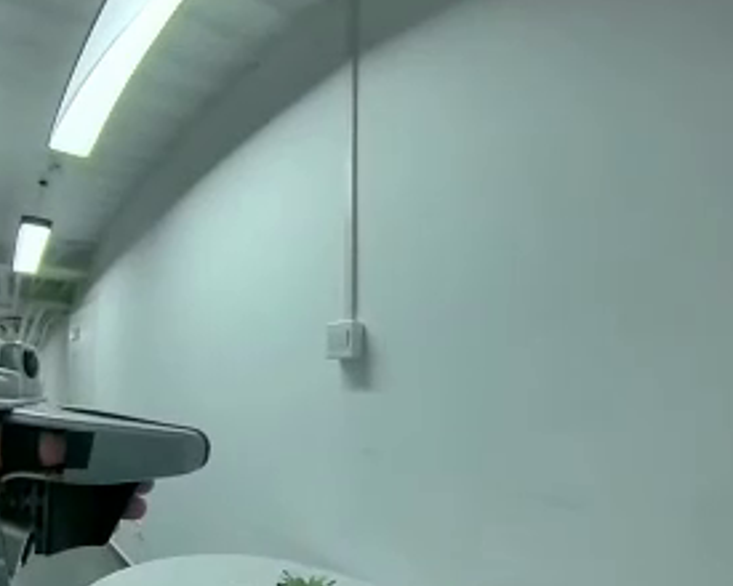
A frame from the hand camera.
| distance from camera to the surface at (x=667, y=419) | 50.5 centimetres. |
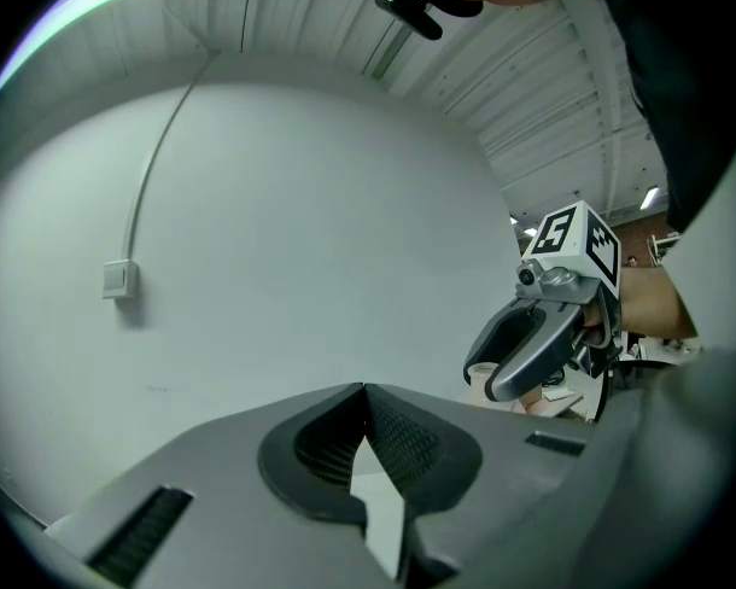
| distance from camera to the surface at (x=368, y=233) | 54.9 centimetres. |
